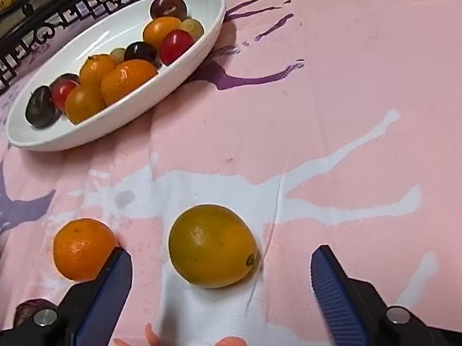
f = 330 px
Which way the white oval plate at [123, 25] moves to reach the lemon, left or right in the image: right.
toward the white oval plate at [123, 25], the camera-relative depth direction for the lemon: farther
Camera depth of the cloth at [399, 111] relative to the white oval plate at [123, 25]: closer.
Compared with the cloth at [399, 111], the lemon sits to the left in the photo.
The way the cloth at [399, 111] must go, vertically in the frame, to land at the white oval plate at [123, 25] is up.
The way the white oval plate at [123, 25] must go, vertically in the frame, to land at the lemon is down.
